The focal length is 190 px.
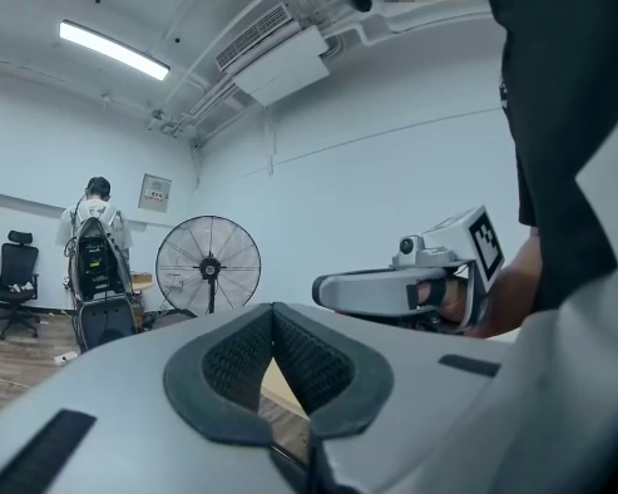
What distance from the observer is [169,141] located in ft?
7.830

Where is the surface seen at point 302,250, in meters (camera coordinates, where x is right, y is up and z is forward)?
(-0.056, -0.030, 1.765)

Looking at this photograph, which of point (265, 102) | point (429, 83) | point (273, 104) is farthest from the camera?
point (273, 104)

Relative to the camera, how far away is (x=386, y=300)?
0.127 m

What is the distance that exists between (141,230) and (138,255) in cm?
40.0

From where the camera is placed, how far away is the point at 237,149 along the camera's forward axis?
2.328 metres

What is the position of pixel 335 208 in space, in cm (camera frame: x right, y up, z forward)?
(23.2, 32.4, 161.8)

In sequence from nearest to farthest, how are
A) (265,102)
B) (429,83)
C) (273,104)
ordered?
1. (429,83)
2. (265,102)
3. (273,104)

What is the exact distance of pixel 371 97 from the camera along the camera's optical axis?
142.6cm

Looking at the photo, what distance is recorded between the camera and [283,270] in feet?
6.107

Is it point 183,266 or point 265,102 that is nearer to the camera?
point 183,266

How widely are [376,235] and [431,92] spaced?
1.305 meters

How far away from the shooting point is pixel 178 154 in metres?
2.575

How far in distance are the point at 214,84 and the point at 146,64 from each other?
99.2cm

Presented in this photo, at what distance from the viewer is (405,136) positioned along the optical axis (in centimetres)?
131.6

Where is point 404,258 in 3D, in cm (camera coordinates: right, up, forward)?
(10.4, -1.5, 20.4)

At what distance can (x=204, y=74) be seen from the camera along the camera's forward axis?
4.980ft

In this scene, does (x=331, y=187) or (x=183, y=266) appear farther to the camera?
(x=331, y=187)

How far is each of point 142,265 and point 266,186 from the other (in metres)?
2.340

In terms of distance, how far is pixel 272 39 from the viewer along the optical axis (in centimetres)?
101.9

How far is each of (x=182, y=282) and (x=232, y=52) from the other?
210.7 cm

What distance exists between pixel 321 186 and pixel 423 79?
4.467 feet

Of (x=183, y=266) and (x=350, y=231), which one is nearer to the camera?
(x=183, y=266)
